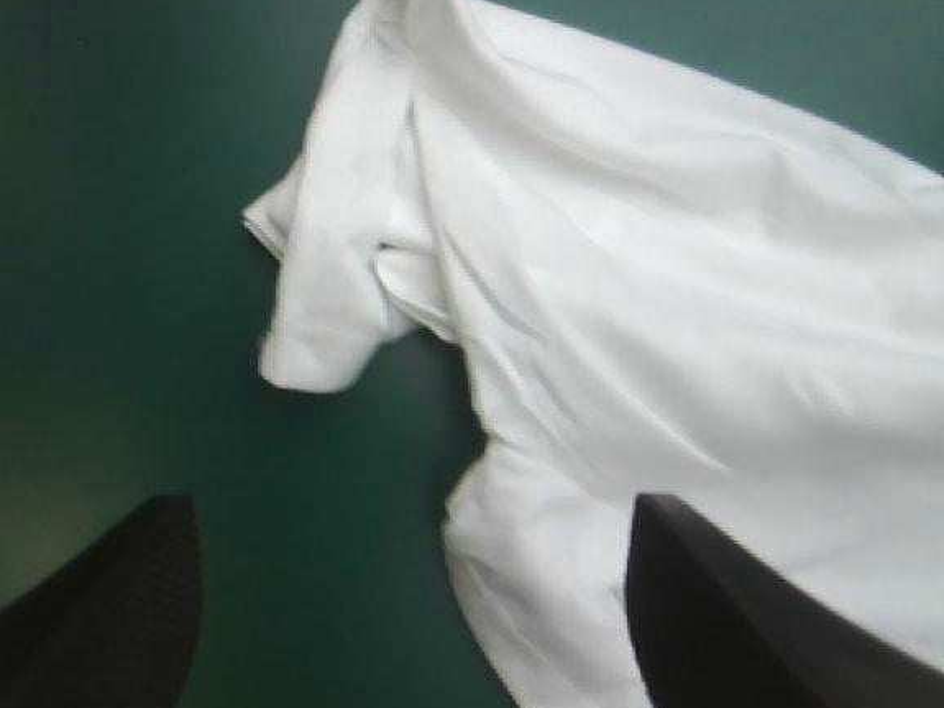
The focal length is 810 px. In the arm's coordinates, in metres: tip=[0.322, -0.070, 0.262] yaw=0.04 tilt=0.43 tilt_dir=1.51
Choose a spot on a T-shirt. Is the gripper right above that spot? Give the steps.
T-shirt: pixel (678, 275)
Where the gripper would land: (394, 453)
Gap right in the image ≈ 0.109 m
Gap up in the image ≈ 0.064 m
Image right, in the arm's axes = (cos(yaw), sin(yaw)) = (cos(0.04), sin(0.04)) = (0.999, 0.040)
Image up, in the arm's axes = (-sin(yaw), cos(yaw)) = (-0.040, 0.999)
Move = gap right · image right + gap up · image up = 0.109 · (0.999, 0.040) + 0.064 · (-0.040, 0.999) = (0.106, 0.068) m
New position = tip + move = (0.322, -0.070) + (0.106, 0.068) = (0.428, -0.002) m
Distance to move = √(0.106² + 0.068²) = 0.126 m
Lined up (within 0.02 m)? 0.126 ≥ 0.02, so no
